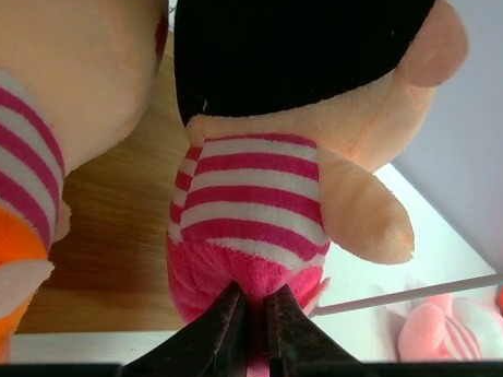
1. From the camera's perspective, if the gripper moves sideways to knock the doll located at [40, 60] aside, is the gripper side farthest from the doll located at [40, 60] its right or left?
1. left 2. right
2.
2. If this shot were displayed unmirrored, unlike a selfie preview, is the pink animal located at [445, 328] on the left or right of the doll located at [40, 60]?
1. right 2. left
1.
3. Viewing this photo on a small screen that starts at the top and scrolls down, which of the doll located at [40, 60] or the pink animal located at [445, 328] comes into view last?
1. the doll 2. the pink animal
2.
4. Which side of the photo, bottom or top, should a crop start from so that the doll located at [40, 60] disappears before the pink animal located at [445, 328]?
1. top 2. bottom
1.
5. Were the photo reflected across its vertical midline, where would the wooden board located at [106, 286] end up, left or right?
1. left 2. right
2.
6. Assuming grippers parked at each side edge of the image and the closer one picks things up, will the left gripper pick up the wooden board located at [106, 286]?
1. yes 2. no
1.
